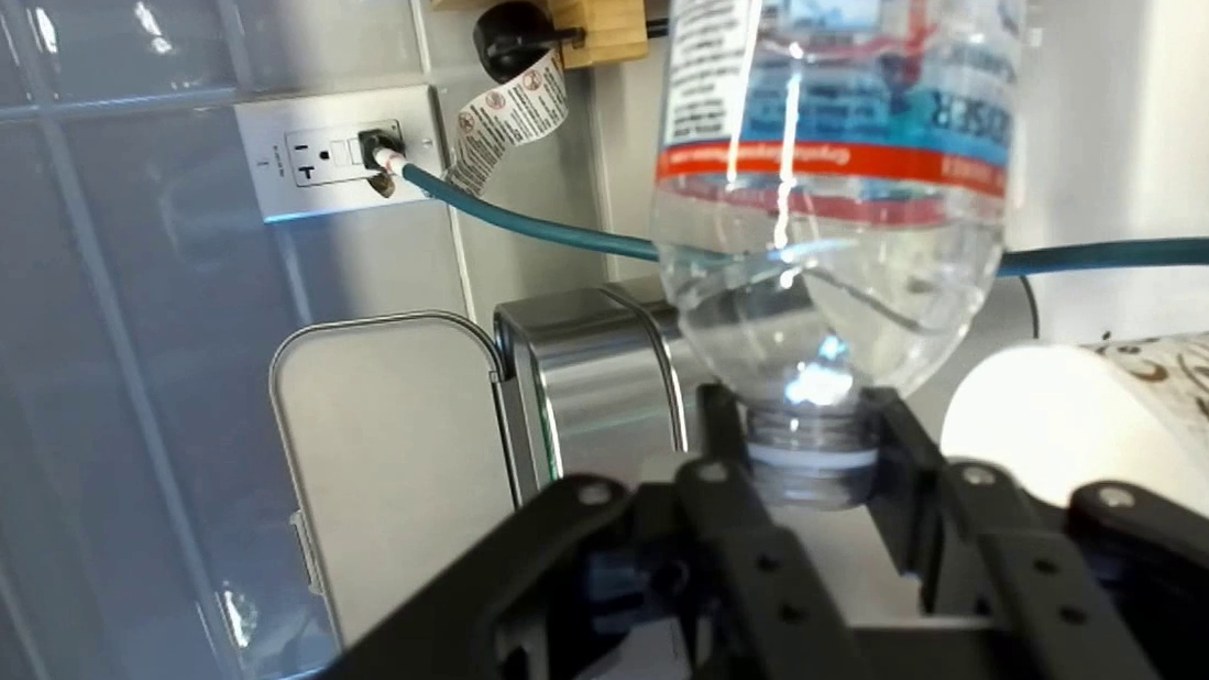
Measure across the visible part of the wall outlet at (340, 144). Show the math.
True size ≈ 6.7 cm
Endpoints: (334, 95), (349, 210)
Apparent size = √((349 − 334)² + (210 − 95)²) = 116 px
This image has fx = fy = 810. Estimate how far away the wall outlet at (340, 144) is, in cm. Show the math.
Distance from the camera = focal length × true size / apparent size = 810 × 6.7 / 116 = 46.8 cm
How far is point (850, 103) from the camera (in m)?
0.130
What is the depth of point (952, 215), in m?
0.136
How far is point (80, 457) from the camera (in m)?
0.489
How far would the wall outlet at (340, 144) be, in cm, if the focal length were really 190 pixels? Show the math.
Distance from the camera = focal length × true size / apparent size = 190 × 6.7 / 116 = 11.0 cm
